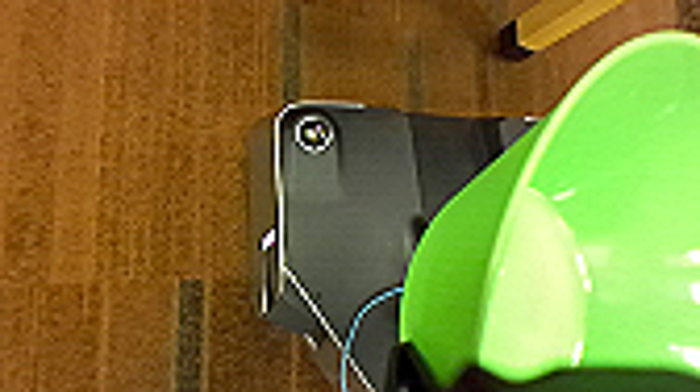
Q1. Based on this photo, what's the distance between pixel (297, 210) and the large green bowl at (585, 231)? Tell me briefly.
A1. From pixel (297, 210) to the large green bowl at (585, 231) it is 379 millimetres.

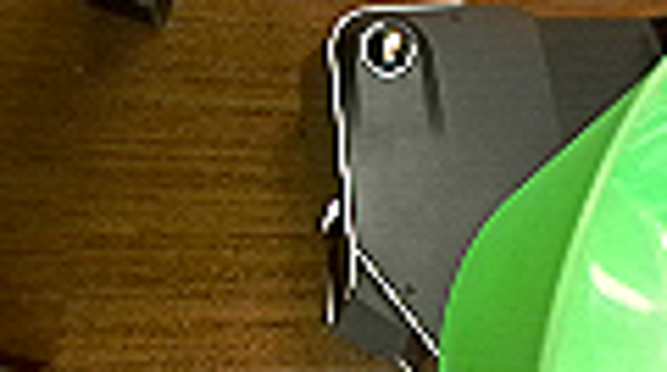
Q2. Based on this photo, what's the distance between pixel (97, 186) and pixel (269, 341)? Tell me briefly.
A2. From pixel (97, 186) to pixel (269, 341) it is 323 millimetres.

